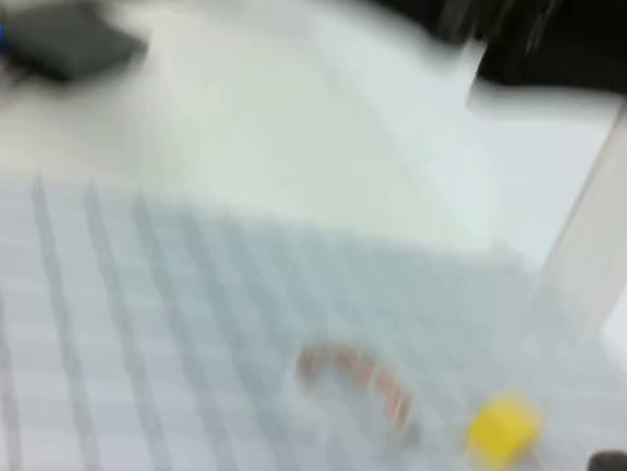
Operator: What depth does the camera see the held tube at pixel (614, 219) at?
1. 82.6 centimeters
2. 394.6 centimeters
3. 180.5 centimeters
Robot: 1
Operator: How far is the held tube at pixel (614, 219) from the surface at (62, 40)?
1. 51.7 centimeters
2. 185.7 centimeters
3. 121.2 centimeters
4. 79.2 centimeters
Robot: 1
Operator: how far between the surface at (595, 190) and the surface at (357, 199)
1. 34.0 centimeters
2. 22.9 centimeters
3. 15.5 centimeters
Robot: 2
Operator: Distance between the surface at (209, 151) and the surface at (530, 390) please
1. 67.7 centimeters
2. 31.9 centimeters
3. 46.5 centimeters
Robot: 2
